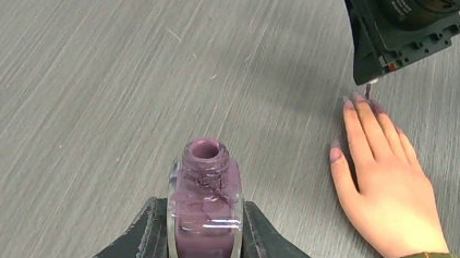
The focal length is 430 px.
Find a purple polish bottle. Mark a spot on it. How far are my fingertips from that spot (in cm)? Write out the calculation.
Where the fingertips would meet: pixel (203, 210), depth ≈ 14.9 cm
Purple polish bottle: pixel (206, 205), depth ≈ 11.1 cm
Ahead = object depth - fingertip depth = 11.1 - 14.9 = -3.8 cm
Right of the fingertips ≈ 0.2 cm
Down from the fingertips ≈ -0.6 cm
Total distance = √(ahead² + right² + down²) = √((-3.8)² + 0.2² + (-0.6)²) = 3.9 cm
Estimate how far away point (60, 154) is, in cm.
43.7
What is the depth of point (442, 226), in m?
0.396
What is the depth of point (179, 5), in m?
0.538
